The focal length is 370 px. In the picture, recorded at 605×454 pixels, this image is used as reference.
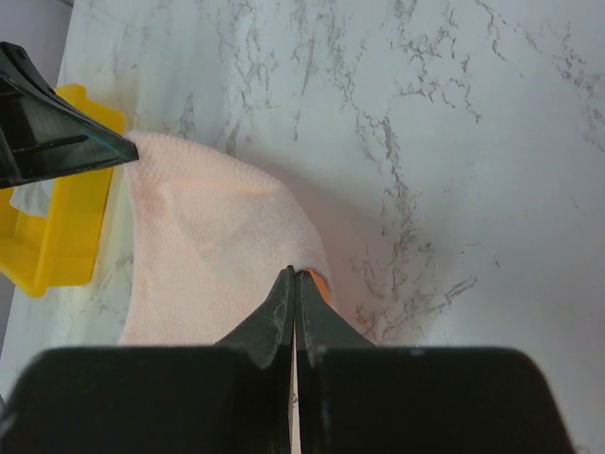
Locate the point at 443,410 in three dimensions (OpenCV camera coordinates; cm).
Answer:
(1.2, 1.5, 3.0)

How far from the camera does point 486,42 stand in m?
0.20

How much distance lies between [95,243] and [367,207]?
371mm

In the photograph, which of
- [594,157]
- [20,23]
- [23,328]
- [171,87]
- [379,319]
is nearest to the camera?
[594,157]

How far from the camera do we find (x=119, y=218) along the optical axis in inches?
17.01

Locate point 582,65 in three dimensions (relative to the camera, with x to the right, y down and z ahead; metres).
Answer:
(0.132, -0.076, 0.171)

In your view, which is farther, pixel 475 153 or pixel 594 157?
pixel 475 153

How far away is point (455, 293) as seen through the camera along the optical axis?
0.19 m

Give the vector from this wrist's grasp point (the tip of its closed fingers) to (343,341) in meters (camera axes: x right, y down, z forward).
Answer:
(0.011, 0.004, -0.069)

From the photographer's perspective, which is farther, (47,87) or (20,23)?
(20,23)

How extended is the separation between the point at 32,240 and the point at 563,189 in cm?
71.8

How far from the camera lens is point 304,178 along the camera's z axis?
26.6cm

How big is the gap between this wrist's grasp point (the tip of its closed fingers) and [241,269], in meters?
0.12

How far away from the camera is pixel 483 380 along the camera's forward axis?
0.03 metres

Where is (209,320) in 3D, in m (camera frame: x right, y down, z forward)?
(-0.071, 0.071, 0.286)

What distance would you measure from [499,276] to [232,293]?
17.6 cm

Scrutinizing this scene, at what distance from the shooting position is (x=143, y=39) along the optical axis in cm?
45.9

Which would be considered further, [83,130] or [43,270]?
[43,270]

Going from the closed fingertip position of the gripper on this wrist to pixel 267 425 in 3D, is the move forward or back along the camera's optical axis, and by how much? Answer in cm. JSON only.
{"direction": "back", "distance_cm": 9.3}

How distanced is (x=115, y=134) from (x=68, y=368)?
0.28 meters

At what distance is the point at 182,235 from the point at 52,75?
2.024 ft

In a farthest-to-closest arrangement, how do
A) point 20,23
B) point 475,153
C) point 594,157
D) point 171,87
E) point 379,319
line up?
point 20,23 → point 171,87 → point 379,319 → point 475,153 → point 594,157

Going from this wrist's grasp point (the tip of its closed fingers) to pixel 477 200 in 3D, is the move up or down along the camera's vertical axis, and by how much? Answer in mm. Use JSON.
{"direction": "up", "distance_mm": 35}

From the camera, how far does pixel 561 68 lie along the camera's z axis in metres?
0.18

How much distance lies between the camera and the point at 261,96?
30.6 cm

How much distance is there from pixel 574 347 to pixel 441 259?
68 millimetres

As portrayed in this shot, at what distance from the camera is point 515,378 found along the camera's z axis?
0.03 metres
